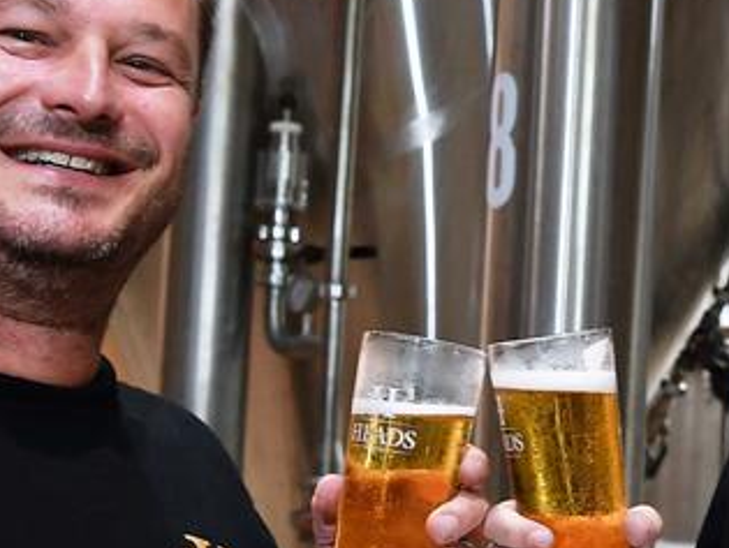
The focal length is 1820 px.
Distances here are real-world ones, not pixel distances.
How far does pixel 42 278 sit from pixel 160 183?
0.12 m

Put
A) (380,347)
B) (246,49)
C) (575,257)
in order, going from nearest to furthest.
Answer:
1. (380,347)
2. (575,257)
3. (246,49)

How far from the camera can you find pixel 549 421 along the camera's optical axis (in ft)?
3.81

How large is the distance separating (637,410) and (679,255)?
1.16 m

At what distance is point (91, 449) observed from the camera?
1.34m

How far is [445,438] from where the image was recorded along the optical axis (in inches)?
46.6

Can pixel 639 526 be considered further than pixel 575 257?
No

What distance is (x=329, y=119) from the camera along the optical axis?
110 inches

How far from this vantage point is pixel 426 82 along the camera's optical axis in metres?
2.79

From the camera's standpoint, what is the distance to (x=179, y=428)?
1461 mm

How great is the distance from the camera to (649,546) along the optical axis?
129 centimetres

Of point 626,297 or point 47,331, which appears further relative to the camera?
point 626,297

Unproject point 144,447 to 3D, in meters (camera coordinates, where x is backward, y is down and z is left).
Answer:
(-1.39, 0.13, 0.17)

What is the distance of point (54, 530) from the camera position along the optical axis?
1264mm

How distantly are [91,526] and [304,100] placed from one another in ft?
5.23

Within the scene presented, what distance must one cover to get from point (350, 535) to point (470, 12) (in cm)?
167

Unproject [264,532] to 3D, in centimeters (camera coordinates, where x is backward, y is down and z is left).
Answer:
(-150, 21, 8)

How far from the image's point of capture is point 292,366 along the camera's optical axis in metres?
2.87

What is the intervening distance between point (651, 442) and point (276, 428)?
760 mm

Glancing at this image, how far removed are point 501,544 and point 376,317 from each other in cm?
174

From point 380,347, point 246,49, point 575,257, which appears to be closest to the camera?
point 380,347

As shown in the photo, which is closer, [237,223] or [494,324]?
[494,324]

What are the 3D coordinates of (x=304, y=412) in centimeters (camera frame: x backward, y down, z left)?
(-291, 22, 9)
